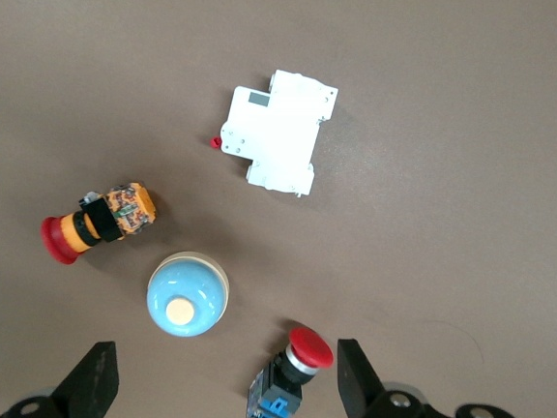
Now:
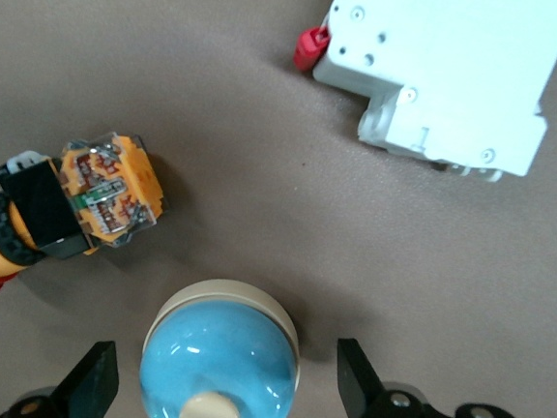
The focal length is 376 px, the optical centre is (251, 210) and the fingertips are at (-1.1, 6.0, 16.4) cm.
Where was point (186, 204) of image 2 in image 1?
[167, 213]
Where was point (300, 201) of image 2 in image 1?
[222, 209]
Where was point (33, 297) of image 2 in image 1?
[88, 264]
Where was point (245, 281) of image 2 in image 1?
[198, 251]
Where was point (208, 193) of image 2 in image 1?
[177, 207]
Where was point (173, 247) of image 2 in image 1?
[161, 235]
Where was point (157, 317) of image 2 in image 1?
[154, 272]
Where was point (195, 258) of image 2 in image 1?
[172, 241]
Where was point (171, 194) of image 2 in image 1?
[159, 208]
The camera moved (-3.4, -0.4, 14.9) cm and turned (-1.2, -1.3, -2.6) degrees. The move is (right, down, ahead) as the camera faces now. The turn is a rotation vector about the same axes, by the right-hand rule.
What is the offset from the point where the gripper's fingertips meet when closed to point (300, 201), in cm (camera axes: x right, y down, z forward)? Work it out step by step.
In image 1: (222, 209)
Lens distortion: small
Corrected for the turn = (222, 209) rotated by (1.2, 1.3, 2.6) degrees = (231, 200)
Parallax in x = 231 - 300 = -69 px
Pixels from centre = 231 - 251 = -20 px
Depth = (focal length × move right - pixels from centre × move ahead) / parallax = (376 × (-3.4) - (-20) × 14.9) / (-69) = (-1278.4 - (-298)) / (-69) = -980.4 / (-69) = 14.2 cm
Right of the camera = (x - centre x) × depth / focal length = (300 - 251) × 14.2 / 376 = 1.9 cm
Down from the camera = (y - centre y) × depth / focal length = (201 - 210) × 14.2 / 376 = -0.3 cm
From the fingertips = (right, down, depth) - fingertips = (1.9, -0.3, 14.2) - (-1.1, 6.0, 16.4) = (3.0, -6.3, -2.2) cm
Would closing now pinch that exact spot? no
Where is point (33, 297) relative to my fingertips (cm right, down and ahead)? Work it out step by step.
In image 1: (88, 264)
Lens distortion: small
Corrected for the turn = (88, 264) rotated by (1.2, 1.3, 2.6) degrees = (96, 248)
Parallax in x = 96 - 33 = 63 px
Pixels from centre = 96 - 251 = -155 px
Depth = (focal length × move right - pixels from centre × move ahead) / parallax = (376 × (-3.4) - (-155) × 14.9) / 63 = (-1278.4 - (-2309.5)) / 63 = 1031.1 / 63 = 16.4 cm
Right of the camera ≈ -9.7 cm
Down from the camera ≈ 3.8 cm
From the fingertips = (right, down, depth) - fingertips = (-9.7, 3.8, 16.4) - (-1.1, 6.0, 16.4) = (-8.6, -2.2, 0.0) cm
Would closing now pinch that exact spot? no
